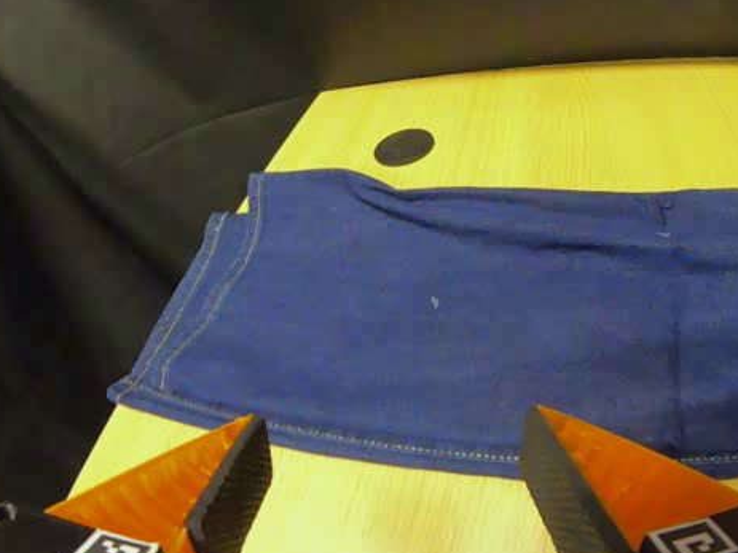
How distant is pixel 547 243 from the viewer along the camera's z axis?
296mm

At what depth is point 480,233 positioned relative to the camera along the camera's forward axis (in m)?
0.32

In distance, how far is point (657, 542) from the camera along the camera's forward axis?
67 mm

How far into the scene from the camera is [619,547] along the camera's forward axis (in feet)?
0.24

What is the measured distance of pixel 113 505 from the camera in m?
0.09

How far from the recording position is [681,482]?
0.297 ft

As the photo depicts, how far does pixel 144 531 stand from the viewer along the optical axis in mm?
82

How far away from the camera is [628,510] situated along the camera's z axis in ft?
0.28

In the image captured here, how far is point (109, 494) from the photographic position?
0.10m
